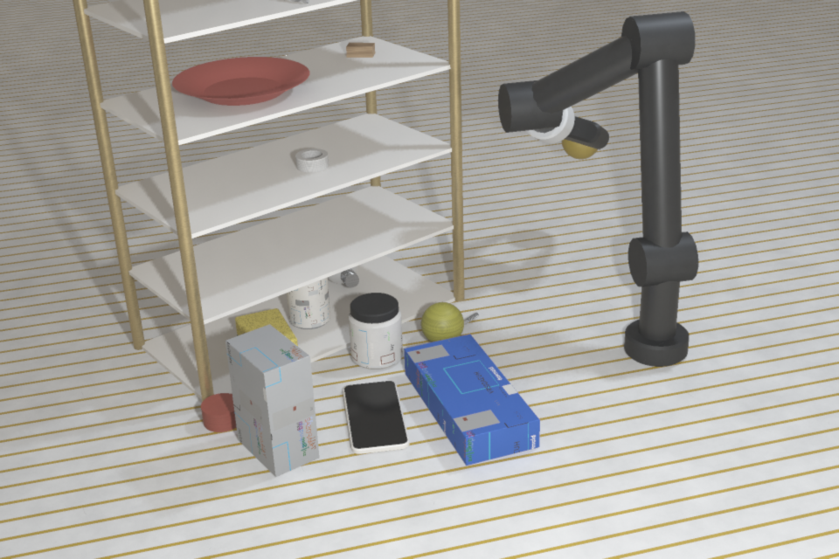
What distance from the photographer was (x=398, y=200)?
6.227 feet

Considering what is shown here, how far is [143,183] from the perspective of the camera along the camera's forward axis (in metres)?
1.655

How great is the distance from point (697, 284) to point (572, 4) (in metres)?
1.860

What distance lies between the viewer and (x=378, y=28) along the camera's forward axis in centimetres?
336.6

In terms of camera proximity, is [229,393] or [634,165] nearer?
[229,393]

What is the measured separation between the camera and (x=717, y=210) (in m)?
2.147

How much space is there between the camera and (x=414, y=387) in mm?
1638

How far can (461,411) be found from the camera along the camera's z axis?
1504mm

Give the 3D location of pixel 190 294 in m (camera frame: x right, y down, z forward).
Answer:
(-0.308, 0.021, 1.521)

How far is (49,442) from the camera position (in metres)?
1.551

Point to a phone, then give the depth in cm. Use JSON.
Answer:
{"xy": [375, 417], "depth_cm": 156.3}

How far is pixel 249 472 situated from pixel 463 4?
241.2cm

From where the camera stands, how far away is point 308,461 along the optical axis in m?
1.490

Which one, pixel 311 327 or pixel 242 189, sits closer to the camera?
pixel 242 189

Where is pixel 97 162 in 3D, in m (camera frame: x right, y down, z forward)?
(-0.708, -0.258, 2.477)

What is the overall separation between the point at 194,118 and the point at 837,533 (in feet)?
3.164

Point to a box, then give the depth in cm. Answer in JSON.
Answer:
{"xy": [471, 399], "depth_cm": 152.9}

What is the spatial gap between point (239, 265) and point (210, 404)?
0.237 metres

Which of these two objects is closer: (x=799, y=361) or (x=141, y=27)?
(x=141, y=27)
